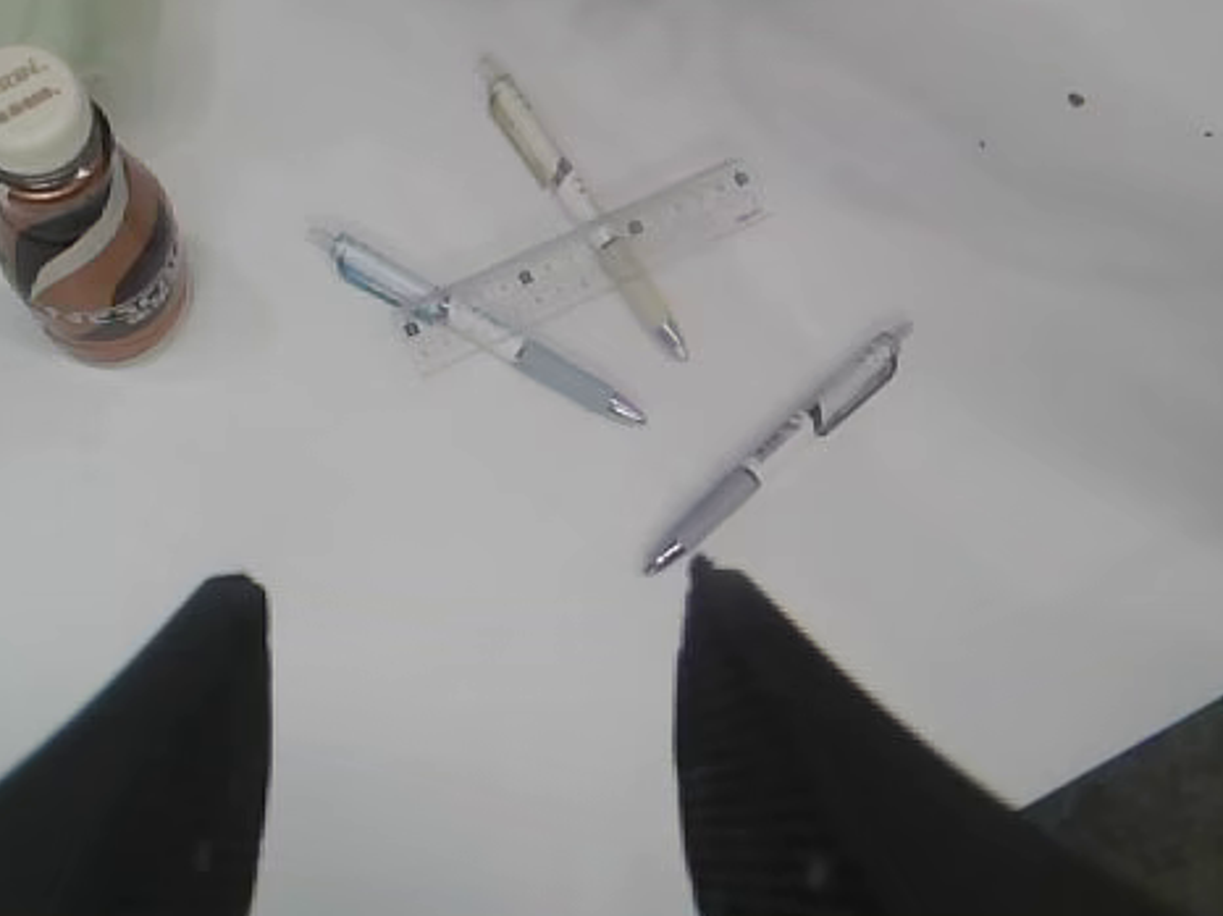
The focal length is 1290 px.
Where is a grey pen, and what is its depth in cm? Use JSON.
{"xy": [366, 269], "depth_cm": 50.6}
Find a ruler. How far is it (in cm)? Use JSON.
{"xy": [717, 203], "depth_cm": 52.9}
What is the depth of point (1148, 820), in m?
1.31
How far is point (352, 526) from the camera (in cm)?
47.8
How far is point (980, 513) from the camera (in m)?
0.50
